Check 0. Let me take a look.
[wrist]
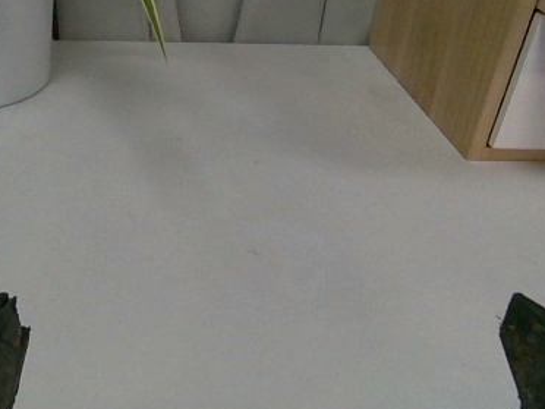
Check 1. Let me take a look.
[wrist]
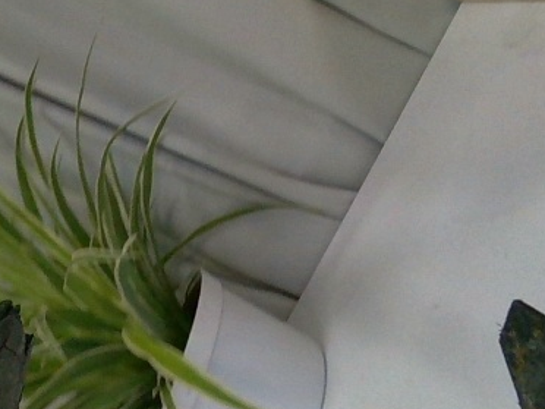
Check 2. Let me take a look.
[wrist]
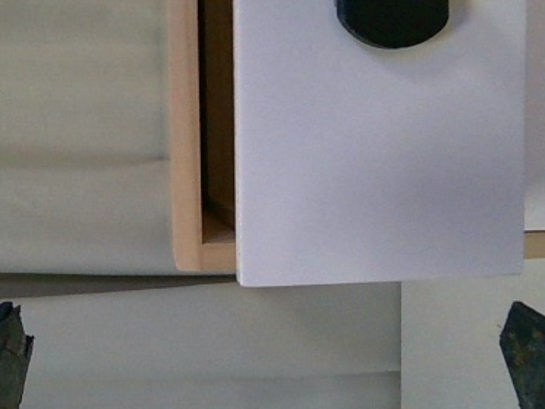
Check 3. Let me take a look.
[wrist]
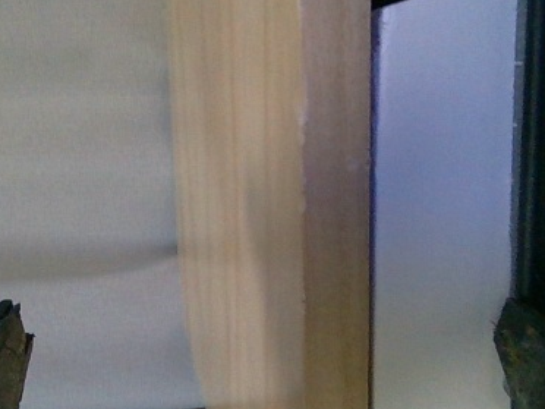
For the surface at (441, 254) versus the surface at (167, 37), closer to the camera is the surface at (441, 254).
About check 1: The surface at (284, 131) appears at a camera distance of 0.586 m.
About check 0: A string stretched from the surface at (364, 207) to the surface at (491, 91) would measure 0.130 m.
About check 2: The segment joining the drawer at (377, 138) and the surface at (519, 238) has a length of 0.046 m.
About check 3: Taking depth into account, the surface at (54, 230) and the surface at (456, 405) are 0.261 m apart.
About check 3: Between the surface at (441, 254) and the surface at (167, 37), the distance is 0.250 m.
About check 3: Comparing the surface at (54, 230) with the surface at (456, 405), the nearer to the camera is the surface at (456, 405).
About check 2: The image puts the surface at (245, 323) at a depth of 0.484 m.
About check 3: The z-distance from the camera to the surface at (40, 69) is 0.299 m.
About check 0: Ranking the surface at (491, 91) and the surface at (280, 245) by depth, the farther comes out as the surface at (491, 91).
